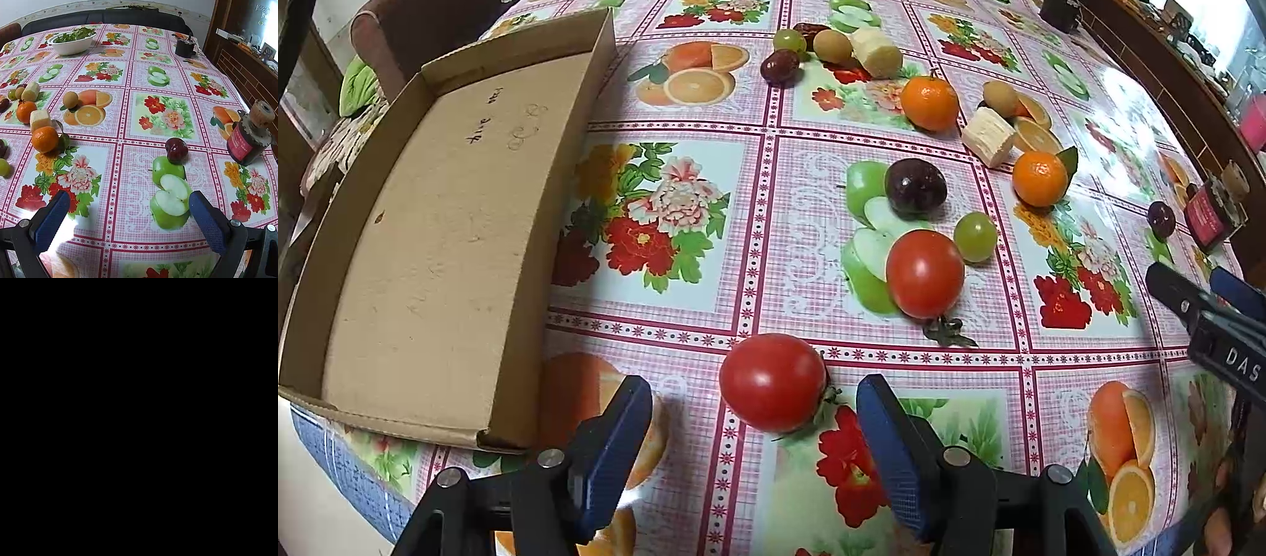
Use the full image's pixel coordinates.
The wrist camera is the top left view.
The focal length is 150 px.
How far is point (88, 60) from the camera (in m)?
0.321
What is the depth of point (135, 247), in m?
0.113
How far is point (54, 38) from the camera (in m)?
0.325
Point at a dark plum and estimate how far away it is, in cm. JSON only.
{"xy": [176, 150], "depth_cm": 16.2}
